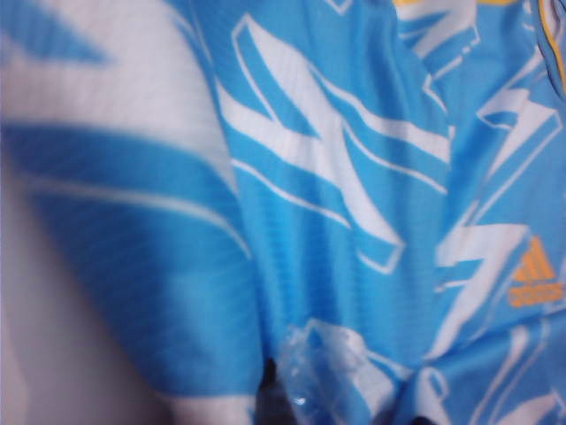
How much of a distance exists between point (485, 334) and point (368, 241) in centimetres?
7.6

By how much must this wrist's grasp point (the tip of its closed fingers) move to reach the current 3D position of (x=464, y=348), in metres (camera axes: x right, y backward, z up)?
(0.079, -0.067, -0.016)

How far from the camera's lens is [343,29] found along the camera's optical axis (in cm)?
15.3

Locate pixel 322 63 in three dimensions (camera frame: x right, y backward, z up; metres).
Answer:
(0.011, -0.144, 0.054)

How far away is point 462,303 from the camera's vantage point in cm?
16.7

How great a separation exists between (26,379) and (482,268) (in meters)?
0.170

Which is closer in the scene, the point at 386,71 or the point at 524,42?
the point at 386,71

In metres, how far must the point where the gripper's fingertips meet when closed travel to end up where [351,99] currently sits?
0.102

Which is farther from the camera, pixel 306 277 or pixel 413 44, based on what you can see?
pixel 413 44

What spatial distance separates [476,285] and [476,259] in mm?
11

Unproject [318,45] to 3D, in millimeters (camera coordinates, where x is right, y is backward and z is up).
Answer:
(10, -144, 60)

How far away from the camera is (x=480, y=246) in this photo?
0.182 metres

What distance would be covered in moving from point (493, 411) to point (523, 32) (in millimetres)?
215

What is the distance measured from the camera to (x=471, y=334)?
0.548ft

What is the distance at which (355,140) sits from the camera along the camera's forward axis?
0.483 ft

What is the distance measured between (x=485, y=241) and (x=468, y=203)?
21 mm

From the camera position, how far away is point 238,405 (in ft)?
0.269

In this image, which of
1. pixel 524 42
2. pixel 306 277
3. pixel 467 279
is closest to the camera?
pixel 306 277

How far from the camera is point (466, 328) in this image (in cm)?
16.6

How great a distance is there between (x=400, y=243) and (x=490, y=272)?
0.206ft

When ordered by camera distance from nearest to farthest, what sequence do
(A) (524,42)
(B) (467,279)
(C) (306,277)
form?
(C) (306,277) < (B) (467,279) < (A) (524,42)

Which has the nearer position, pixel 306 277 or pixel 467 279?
pixel 306 277

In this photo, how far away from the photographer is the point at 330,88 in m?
0.144

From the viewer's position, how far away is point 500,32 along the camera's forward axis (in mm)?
228

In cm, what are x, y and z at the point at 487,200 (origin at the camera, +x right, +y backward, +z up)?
(9.4, -19.2, 0.6)
